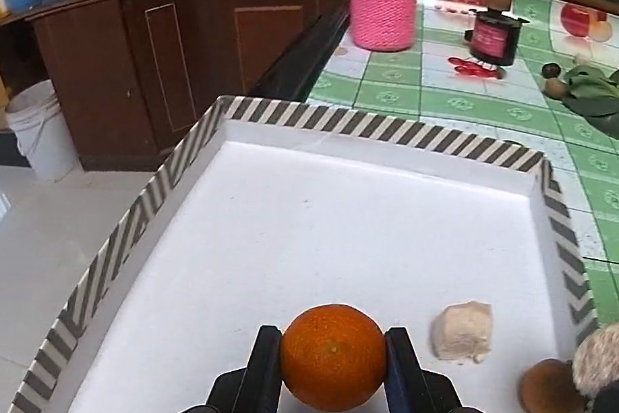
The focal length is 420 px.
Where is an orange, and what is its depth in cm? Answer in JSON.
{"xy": [334, 357], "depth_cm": 10.4}
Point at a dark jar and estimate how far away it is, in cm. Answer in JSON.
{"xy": [494, 37], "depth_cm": 41.5}
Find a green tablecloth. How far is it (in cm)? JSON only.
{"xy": [470, 104], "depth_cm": 36.0}
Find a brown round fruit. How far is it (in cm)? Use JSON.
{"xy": [551, 390], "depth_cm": 15.1}
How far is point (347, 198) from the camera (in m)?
0.252
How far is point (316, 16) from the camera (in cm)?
116.9
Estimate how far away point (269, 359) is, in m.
0.101
